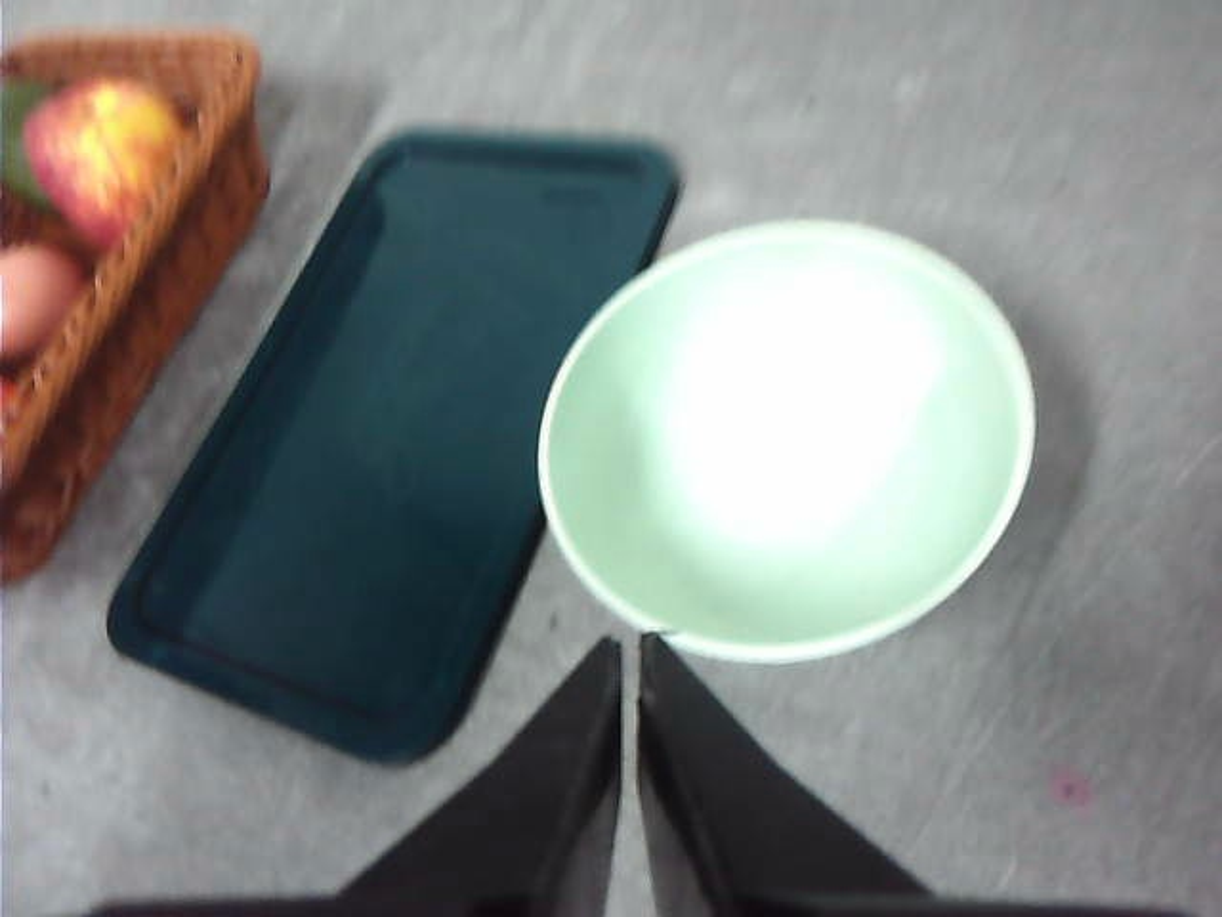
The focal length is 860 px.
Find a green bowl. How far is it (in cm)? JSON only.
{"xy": [787, 438], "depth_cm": 30.3}
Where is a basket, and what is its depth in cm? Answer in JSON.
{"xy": [65, 415], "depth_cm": 35.3}
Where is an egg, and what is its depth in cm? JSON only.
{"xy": [41, 277], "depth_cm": 39.2}
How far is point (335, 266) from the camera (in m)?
0.394
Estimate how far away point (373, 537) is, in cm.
32.4
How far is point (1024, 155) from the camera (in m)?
0.321
